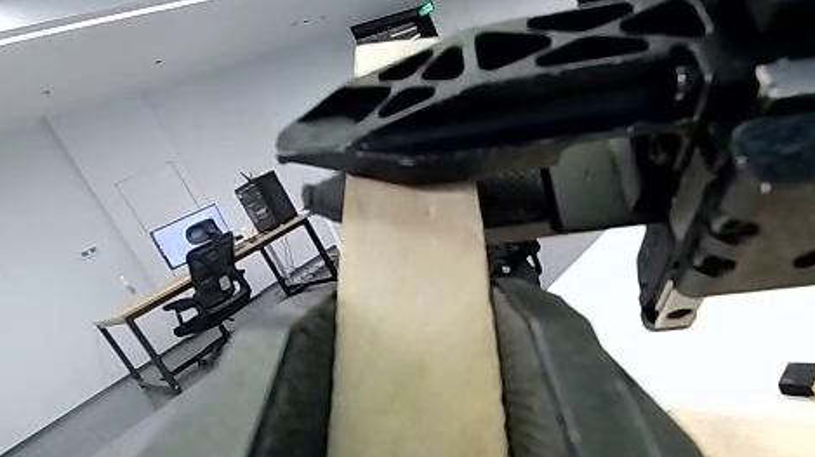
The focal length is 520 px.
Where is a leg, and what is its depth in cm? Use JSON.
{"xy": [410, 423], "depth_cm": 7.7}
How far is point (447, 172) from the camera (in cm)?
9.6
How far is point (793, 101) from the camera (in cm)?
9.7
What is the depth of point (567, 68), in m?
0.095
